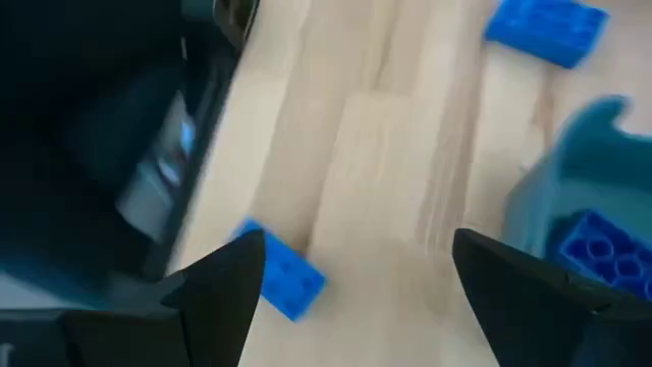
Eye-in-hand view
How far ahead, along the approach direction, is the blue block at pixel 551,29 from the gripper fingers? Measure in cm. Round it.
about 14 cm
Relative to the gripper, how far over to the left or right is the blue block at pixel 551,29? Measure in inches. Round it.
5 in right
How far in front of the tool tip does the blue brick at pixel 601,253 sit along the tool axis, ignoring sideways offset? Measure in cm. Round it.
about 5 cm
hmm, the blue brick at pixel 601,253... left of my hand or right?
right
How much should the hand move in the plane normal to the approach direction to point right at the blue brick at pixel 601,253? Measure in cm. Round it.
14 cm right and 4 cm down
